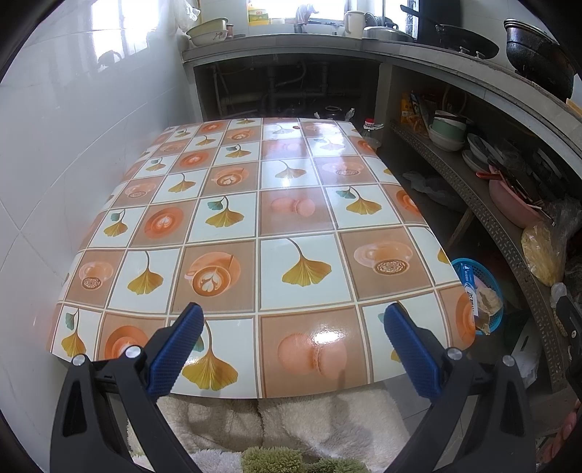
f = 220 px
Along the camera's viewing axis, the spot at pixel (x=415, y=197) is 40.3 in out.
The difference in camera distance, the spot at pixel (x=476, y=176) minus the spot at pixel (x=384, y=270), is 13.5 in.
The 3D distance between the spot at pixel (x=377, y=142) and the spot at pixel (x=415, y=197) comes to 13.7 in.
The photo places the spot at pixel (x=407, y=304) at a depth of 7.8 in.
From the spot at pixel (x=407, y=304) to the spot at pixel (x=476, y=176) it is 28.7 in.
In camera coordinates, the spot at pixel (x=377, y=142) has a depth of 39.0 in.
The depth offset of the spot at pixel (x=147, y=185) relative to the spot at pixel (x=315, y=322) is 6.4 in.
The estimated distance from the spot at pixel (x=315, y=322) to the spot at pixel (x=384, y=270) is 3.7 in.
